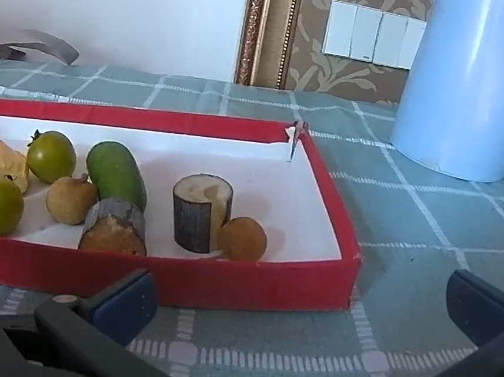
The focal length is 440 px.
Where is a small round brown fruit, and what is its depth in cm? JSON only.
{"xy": [242, 238], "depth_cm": 23.3}
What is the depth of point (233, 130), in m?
0.365
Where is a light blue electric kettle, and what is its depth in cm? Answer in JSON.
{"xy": [463, 121], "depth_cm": 44.3}
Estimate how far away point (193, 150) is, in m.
0.357
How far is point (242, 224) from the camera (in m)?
0.238
